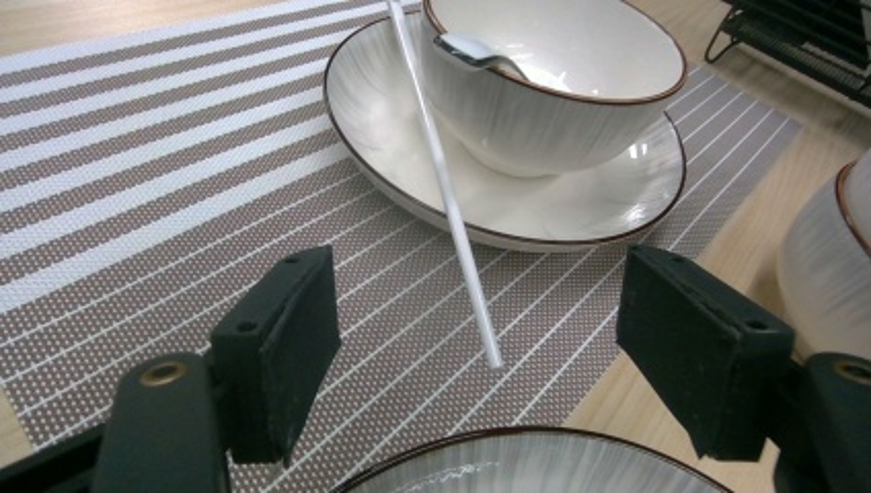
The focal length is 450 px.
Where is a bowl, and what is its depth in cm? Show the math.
Location: (545, 126)
Endpoints: (426, 88), (680, 88)
Size in the image = 680 - 426 = 254 px
Real size ≈ 9.9 cm
Depth = focal length · real size / size in the image = 450 · 9.9 / 254 = 17.5 cm
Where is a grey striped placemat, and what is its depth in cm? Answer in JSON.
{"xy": [179, 175], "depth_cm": 19.5}
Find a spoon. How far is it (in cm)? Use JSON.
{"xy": [467, 50], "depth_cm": 13.2}
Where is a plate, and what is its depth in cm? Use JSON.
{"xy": [563, 212], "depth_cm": 21.3}
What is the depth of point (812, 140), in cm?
32.2
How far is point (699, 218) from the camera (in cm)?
24.3
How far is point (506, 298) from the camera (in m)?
0.187
